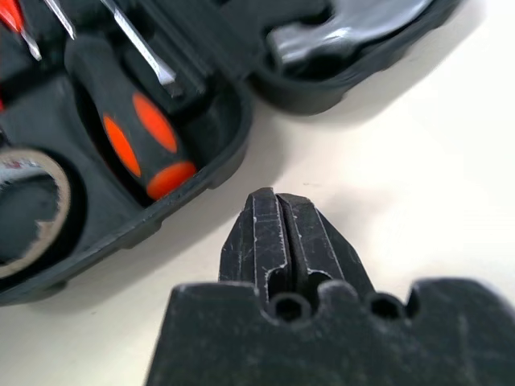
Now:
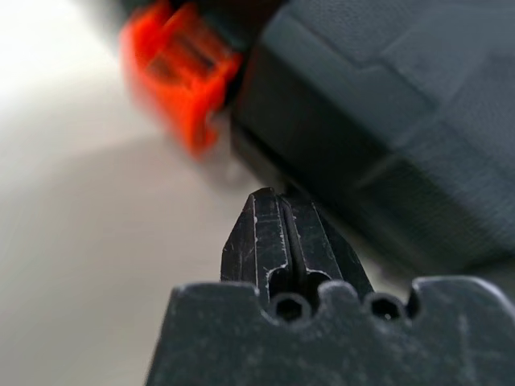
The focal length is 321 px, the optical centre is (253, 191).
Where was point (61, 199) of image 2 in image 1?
out of view
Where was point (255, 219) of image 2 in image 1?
on the gripper
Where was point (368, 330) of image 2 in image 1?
on the gripper
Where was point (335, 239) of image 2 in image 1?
on the gripper
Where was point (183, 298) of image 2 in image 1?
on the gripper
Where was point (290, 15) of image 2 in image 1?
out of view
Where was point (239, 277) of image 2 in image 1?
on the gripper
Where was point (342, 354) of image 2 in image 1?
on the gripper
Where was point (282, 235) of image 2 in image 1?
on the gripper
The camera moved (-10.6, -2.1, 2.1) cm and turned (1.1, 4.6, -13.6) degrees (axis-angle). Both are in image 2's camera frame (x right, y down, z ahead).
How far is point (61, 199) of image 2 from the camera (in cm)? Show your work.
In image 1: out of view, so can't triangulate
Depth ≈ 11.2 cm
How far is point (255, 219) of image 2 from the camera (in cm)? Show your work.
In image 1: it moves with the camera, so can't triangulate
Depth ≈ 7.2 cm
